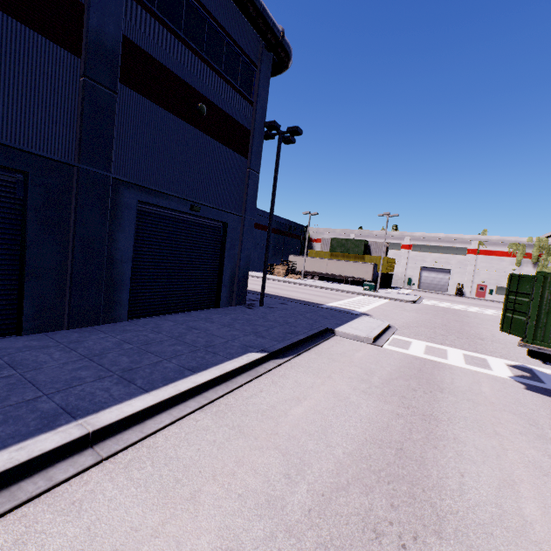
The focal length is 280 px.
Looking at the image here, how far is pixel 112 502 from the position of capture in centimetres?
336

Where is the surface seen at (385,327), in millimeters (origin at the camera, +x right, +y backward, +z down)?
(5640, -14341, 2652)

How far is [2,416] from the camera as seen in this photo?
425cm

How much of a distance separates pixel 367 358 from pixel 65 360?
8.86 m

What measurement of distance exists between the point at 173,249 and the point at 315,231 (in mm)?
55954

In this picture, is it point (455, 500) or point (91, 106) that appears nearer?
point (455, 500)

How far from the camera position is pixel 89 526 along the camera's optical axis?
120 inches

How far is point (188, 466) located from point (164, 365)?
311 cm

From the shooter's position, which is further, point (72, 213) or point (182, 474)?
point (72, 213)

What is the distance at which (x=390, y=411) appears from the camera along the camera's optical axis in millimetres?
6332

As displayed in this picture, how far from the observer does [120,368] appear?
250 inches

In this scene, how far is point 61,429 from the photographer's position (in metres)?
4.14

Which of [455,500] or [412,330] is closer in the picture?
[455,500]

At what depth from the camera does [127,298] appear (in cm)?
1015

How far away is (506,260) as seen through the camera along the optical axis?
157ft

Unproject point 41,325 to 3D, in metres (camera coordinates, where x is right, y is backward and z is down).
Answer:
(-6.77, -8.04, 1.44)

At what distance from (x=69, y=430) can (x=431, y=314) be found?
80.4 ft

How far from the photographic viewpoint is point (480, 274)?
49646 mm

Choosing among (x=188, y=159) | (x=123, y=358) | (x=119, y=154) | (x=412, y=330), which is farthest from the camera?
(x=412, y=330)

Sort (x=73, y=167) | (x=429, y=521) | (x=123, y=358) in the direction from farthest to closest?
(x=73, y=167) > (x=123, y=358) > (x=429, y=521)

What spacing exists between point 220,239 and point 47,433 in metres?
11.2

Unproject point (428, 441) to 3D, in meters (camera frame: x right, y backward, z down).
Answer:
(2.94, -5.37, 3.19)

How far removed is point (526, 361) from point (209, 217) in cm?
1522
